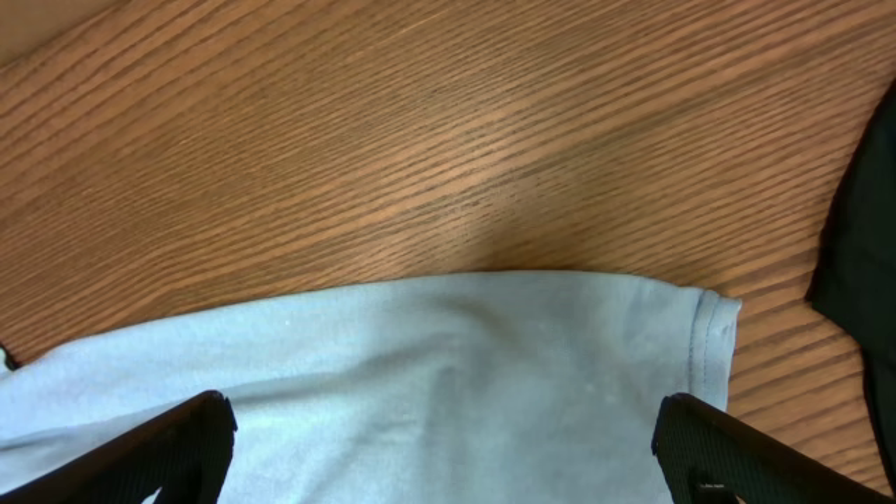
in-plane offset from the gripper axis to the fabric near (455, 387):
right: 0.5 cm, then down: 8.4 cm
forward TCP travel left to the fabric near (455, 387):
10.5 cm
